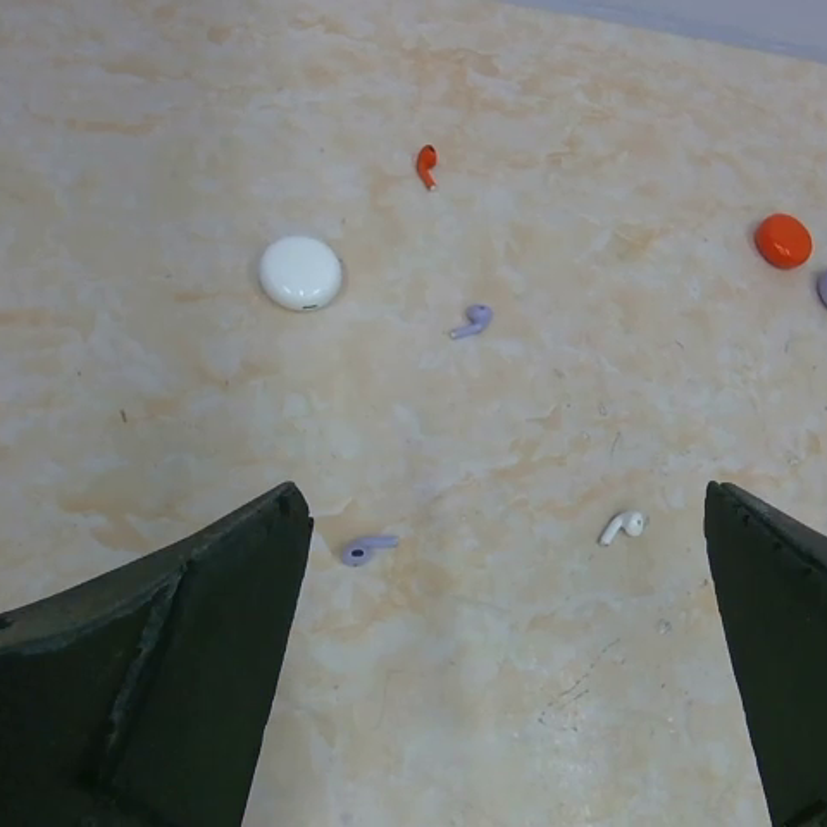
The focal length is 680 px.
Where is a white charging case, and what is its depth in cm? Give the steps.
Location: (300, 267)
Endpoints: (259, 273), (341, 273)
Size in the image = 341 - 259 = 82 px
Real size ≈ 4.9 cm
Depth = focal length * real size / size in the image = 680 * 4.9 / 82 = 40.6 cm
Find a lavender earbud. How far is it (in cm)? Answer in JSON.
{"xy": [478, 314], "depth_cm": 44.9}
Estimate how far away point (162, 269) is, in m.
0.402
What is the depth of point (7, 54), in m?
0.424
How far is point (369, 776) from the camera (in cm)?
33.5
